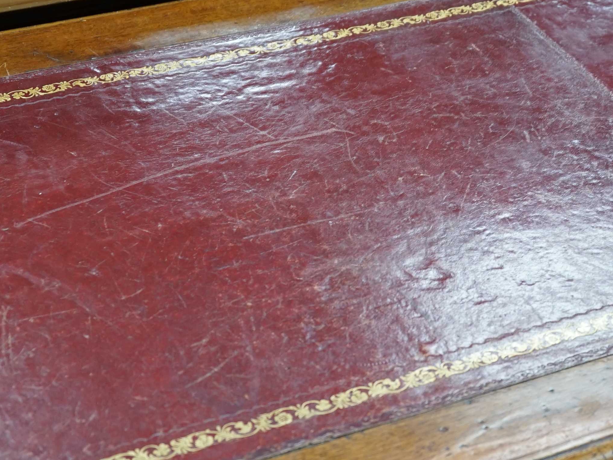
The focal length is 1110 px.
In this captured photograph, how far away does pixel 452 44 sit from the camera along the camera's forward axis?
1.34 m

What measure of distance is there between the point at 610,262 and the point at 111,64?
620mm

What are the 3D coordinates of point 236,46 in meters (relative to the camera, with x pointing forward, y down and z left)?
(1.33, -0.22, 0.08)

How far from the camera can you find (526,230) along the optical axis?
1077mm

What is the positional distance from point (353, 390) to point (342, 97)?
44 cm

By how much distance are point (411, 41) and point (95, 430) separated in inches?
26.3

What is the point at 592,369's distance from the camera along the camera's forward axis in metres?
0.95

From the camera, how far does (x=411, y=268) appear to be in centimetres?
104

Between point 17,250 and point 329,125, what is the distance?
364mm

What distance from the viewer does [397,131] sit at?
3.96 feet

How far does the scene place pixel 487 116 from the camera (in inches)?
48.3

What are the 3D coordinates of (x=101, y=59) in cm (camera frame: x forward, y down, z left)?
(131, -20, 24)

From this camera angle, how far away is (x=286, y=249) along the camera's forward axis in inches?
41.7

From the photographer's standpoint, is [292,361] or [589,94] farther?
[589,94]

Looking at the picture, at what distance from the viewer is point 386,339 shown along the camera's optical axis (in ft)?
3.18

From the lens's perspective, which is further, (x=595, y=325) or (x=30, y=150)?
(x=30, y=150)

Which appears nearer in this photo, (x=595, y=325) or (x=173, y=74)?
(x=595, y=325)

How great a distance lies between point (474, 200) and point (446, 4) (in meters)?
0.39

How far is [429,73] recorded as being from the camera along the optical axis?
1292mm

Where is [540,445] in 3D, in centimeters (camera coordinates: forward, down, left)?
(89, 17, -19)

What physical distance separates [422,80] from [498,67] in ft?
0.32
